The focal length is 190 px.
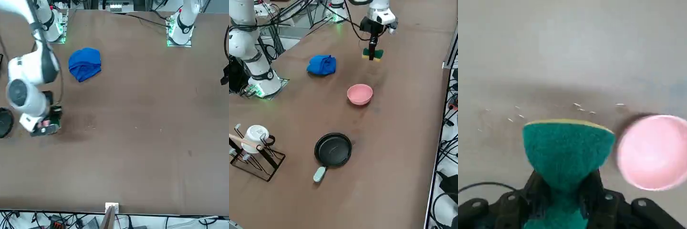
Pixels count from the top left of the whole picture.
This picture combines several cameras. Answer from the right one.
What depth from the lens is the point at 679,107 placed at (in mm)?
334

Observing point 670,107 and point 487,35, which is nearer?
point 487,35

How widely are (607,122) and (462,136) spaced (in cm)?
27.4

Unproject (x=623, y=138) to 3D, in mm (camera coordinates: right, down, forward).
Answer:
(83, 38, 297)

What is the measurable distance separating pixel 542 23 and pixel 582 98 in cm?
14.2

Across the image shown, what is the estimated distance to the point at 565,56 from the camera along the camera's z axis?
12.52 inches

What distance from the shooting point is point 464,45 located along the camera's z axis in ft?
1.04

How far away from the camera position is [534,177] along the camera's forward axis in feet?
0.40

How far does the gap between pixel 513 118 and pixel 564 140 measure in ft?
0.81

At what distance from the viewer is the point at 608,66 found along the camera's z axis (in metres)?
0.32

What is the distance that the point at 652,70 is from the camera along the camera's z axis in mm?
321

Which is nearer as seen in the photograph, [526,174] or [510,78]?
[510,78]

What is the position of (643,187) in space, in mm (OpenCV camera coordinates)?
(121, 124, 307)

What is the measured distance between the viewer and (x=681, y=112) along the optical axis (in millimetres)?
337

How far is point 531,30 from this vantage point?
0.31m

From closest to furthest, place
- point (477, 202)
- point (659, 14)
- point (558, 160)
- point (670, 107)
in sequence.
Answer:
1. point (477, 202)
2. point (558, 160)
3. point (659, 14)
4. point (670, 107)

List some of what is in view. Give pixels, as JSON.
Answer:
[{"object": "yellow layer beneath", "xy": [568, 122]}]

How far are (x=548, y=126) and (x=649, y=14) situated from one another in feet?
0.94
